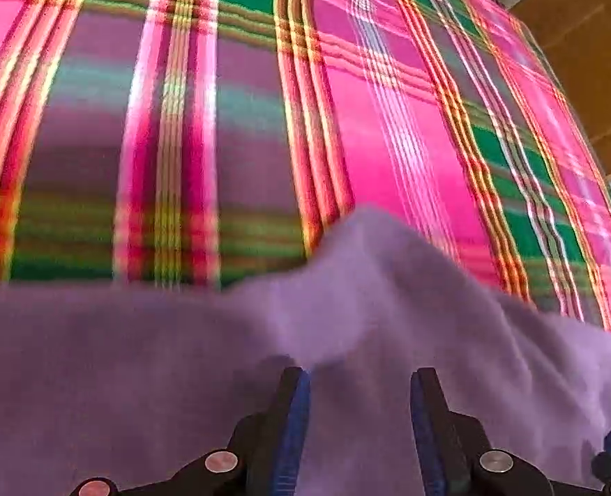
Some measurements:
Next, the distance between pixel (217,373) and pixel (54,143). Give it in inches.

Approx. 4.1 inches

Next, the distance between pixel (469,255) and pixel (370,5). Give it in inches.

Approx. 8.4 inches

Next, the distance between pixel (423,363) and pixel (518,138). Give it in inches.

Approx. 10.5 inches

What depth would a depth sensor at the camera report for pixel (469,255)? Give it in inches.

Approx. 9.0 inches

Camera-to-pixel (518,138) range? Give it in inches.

Approx. 13.3 inches

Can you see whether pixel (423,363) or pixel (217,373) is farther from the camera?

Pixel (423,363)

